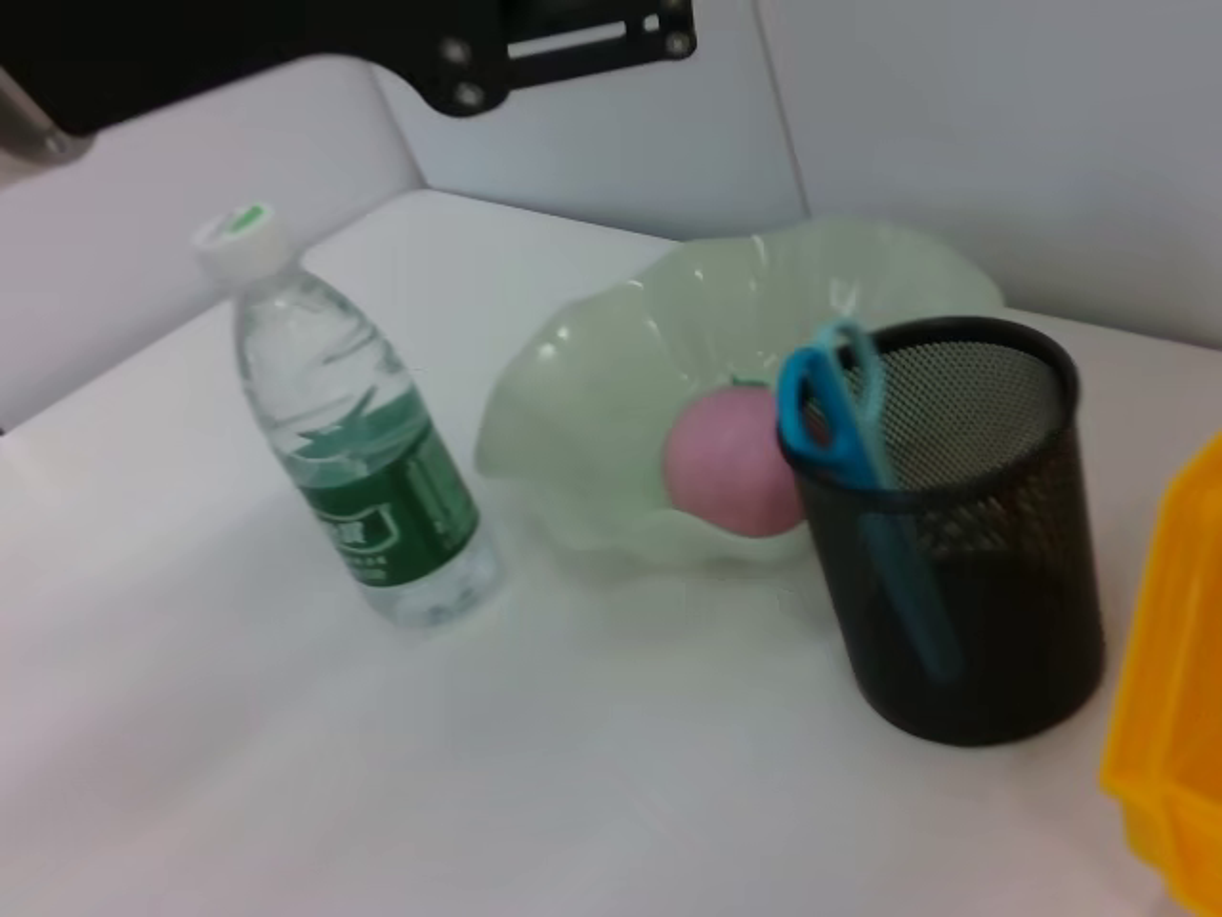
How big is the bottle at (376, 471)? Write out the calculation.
Actual size ≈ 17.8 cm
Opposite edges: (224, 216), (460, 611)
Size in the image = sqrt((460 - 224)^2 + (611 - 216)^2) = 460 px
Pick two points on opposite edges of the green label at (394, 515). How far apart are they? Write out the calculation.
Actual size ≈ 5.5 cm
Opposite edges: (335, 545), (462, 483)
Size in the image = sqrt((462 - 335)^2 + (545 - 483)^2) = 141 px
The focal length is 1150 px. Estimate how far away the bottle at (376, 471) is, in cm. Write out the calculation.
Distance = focal length * actual size / size in the image = 1150 * 17.8 / 460 = 44.5 cm
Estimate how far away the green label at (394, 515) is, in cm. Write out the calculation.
Distance = focal length * actual size / size in the image = 1150 * 5.5 / 141 = 44.9 cm
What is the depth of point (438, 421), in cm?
61.9
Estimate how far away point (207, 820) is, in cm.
43.4
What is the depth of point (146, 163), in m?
0.810
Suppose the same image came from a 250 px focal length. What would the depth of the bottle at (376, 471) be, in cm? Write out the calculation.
Distance = focal length * actual size / size in the image = 250 * 17.8 / 460 = 9.7 cm
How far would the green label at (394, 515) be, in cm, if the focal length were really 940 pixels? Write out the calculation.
Distance = focal length * actual size / size in the image = 940 * 5.5 / 141 = 36.7 cm
